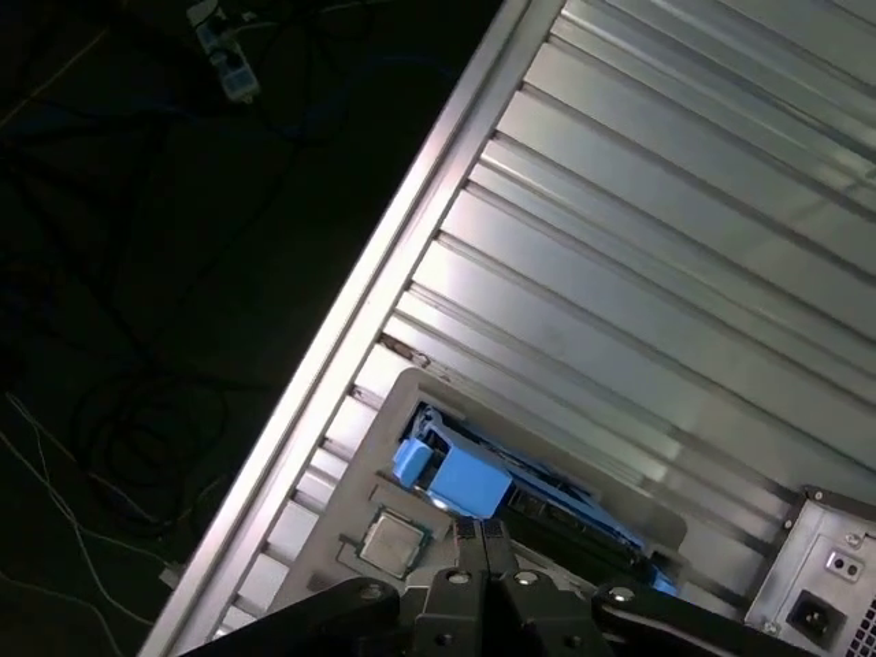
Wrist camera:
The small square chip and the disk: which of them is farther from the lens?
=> Of the pair the small square chip and the disk, the one farther out is the small square chip.
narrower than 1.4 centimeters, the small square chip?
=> no
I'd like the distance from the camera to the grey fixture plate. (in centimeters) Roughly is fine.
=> Relative to the camera, the grey fixture plate sits at a depth of 35 centimeters.
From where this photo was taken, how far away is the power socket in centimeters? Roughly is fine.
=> The camera is separated from the power socket by 32 centimeters.
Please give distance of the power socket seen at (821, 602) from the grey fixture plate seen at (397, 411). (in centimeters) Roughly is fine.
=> The actual distance between the power socket and the grey fixture plate is close to 28 centimeters.
